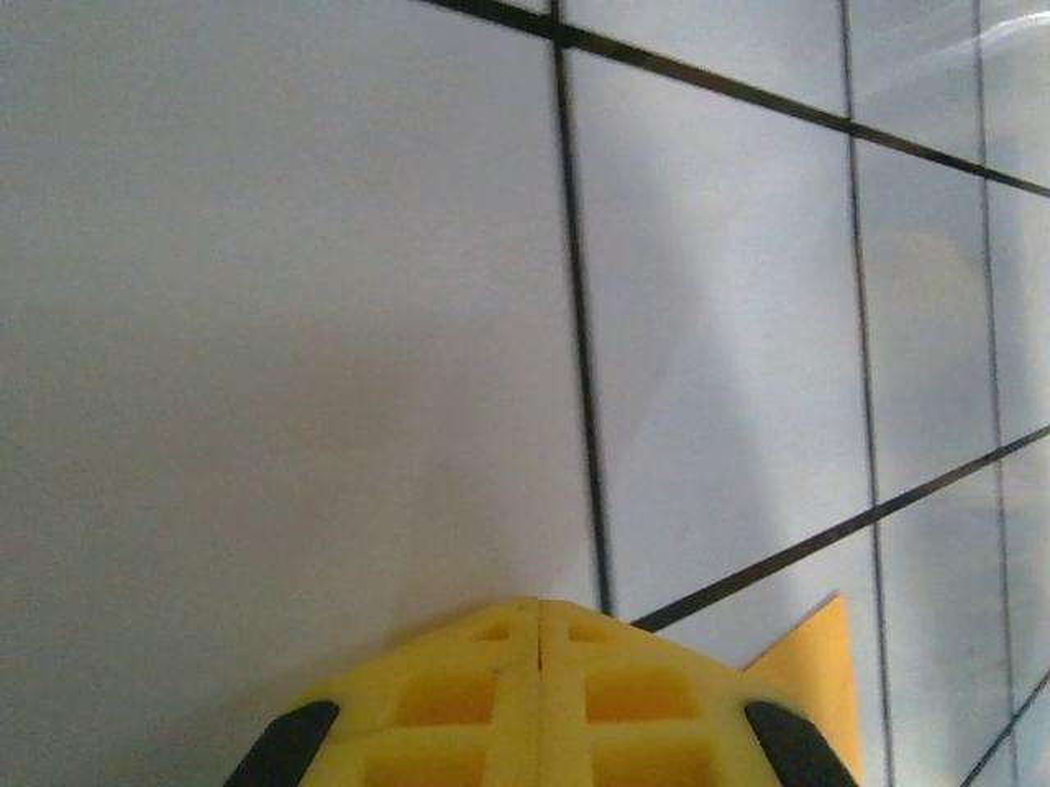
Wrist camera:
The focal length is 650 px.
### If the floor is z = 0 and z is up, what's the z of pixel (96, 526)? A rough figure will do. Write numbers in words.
Zero centimetres

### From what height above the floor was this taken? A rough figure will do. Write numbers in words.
Eight centimetres

